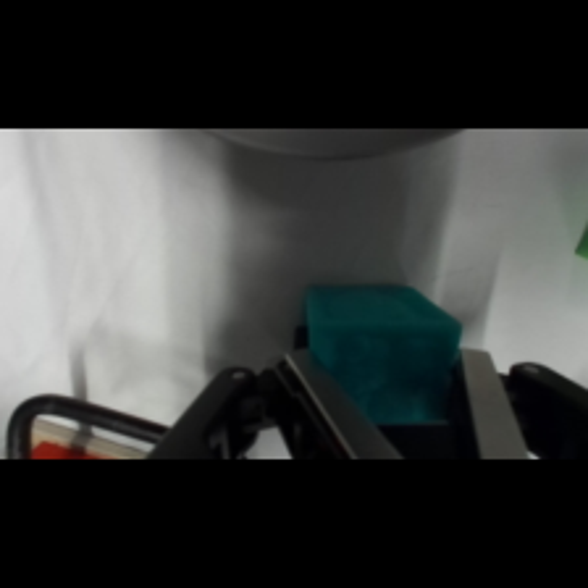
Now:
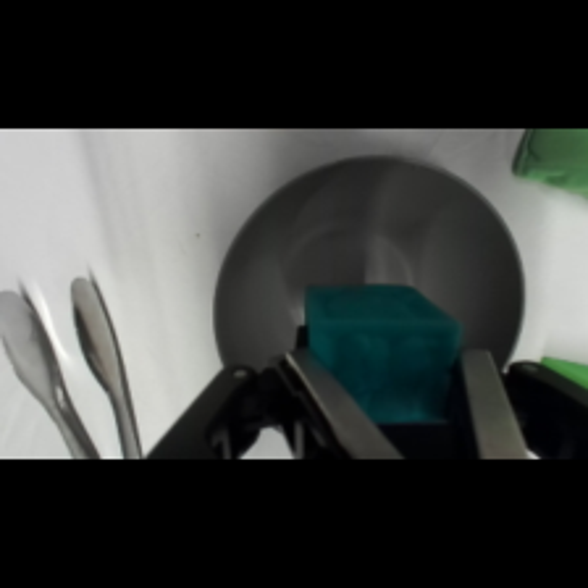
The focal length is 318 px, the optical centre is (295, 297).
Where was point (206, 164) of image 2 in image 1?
out of view
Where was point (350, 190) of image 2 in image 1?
out of view
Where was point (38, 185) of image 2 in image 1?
out of view
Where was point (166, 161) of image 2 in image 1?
out of view
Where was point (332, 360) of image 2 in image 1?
moved
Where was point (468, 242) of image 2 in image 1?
out of view
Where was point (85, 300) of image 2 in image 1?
out of view
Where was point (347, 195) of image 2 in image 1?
out of view
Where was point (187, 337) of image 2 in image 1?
out of view
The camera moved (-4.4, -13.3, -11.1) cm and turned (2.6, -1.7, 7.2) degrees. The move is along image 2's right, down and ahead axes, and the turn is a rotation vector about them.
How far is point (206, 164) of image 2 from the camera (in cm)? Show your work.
In image 1: out of view, so can't triangulate
Depth by eye ≈ 21.7 cm
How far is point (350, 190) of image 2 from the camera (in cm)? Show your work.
In image 1: out of view, so can't triangulate
Depth by eye ≈ 20.1 cm
